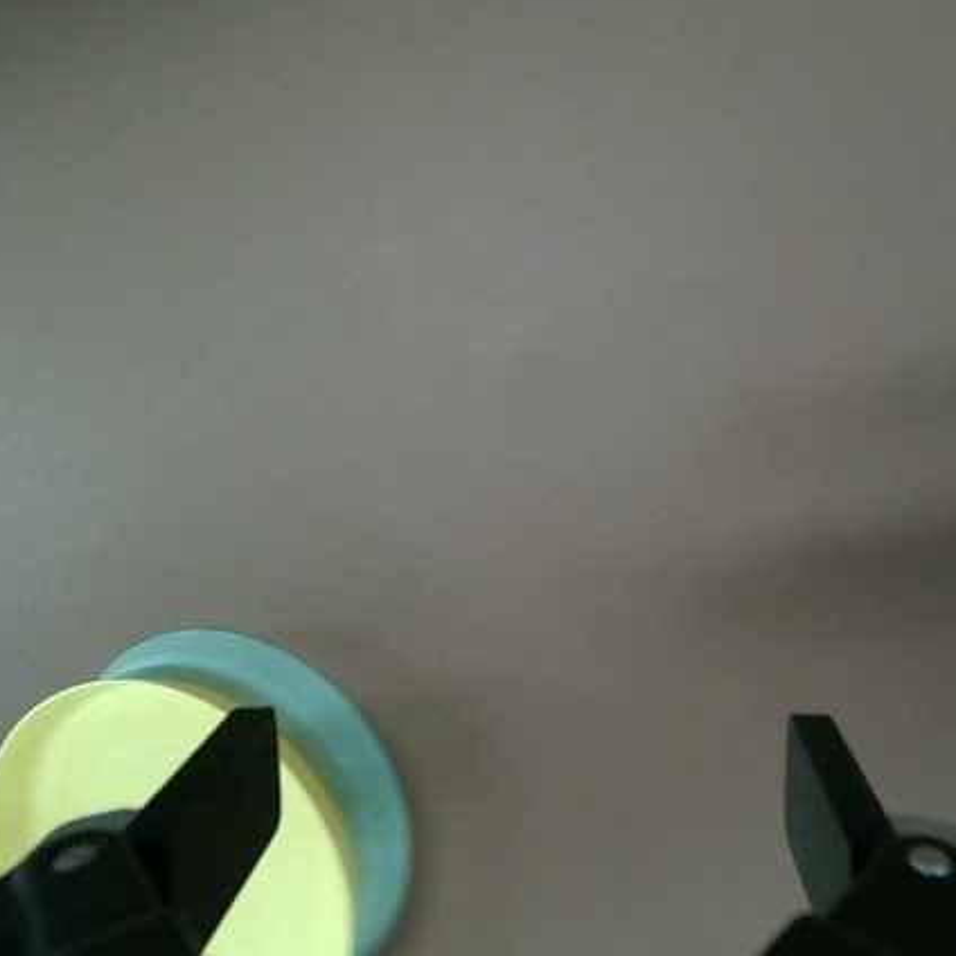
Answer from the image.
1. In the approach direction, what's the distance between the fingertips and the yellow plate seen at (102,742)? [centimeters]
19 centimeters
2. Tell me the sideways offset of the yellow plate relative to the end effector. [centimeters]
left by 20 centimeters
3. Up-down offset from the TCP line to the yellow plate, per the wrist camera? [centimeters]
down by 10 centimeters
